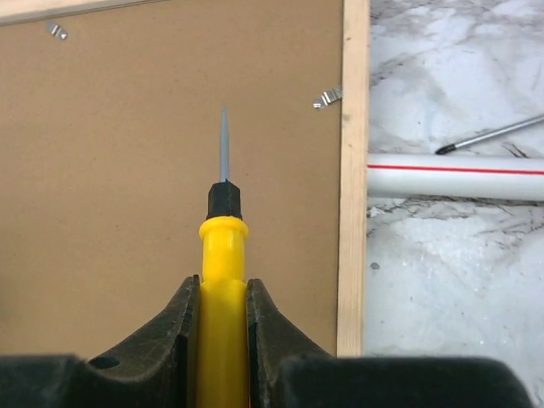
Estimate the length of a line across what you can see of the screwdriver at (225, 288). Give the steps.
Real span ~ 1.6 cm
Edge pixels: (200, 288), (245, 288)
Span in the image = 245 - 200 = 45 px
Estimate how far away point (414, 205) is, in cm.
26.7
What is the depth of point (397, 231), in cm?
26.8
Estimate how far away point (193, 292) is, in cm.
12.9
